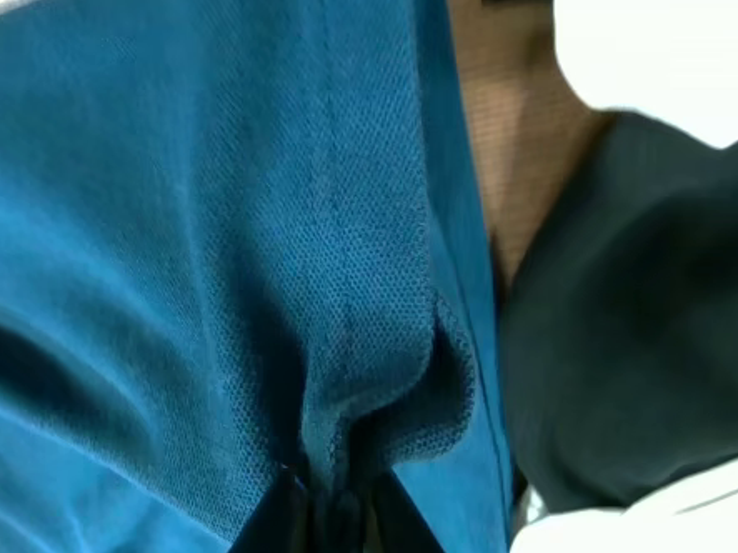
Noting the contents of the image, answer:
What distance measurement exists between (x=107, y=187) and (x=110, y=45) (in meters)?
0.043

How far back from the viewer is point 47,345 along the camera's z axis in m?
0.207

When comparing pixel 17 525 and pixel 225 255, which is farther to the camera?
pixel 17 525

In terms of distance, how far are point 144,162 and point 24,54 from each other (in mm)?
50

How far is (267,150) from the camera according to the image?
14.1 centimetres

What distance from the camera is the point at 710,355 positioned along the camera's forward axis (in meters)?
0.124

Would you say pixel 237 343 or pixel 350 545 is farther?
pixel 237 343

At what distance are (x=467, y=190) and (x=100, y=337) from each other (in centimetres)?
14.0

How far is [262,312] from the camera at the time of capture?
0.151 meters

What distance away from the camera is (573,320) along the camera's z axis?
0.142m

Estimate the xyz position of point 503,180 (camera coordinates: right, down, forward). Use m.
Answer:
(0.038, -0.027, 0.155)

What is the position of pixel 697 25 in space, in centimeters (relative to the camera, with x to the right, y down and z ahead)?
(5.0, -3.9, 8.5)

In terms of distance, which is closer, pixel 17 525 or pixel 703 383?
pixel 703 383

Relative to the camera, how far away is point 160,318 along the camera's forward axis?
0.182 meters

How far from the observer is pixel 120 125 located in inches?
6.44

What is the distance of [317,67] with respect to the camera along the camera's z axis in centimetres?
13.2

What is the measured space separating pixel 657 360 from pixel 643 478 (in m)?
0.036

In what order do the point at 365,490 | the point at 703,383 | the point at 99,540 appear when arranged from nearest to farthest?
the point at 365,490
the point at 703,383
the point at 99,540

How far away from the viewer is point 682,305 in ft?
0.410

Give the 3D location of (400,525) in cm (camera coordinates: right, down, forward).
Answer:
(0.4, 3.1, 6.6)

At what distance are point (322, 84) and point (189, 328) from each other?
0.305 ft

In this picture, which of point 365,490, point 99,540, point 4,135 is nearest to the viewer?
point 365,490
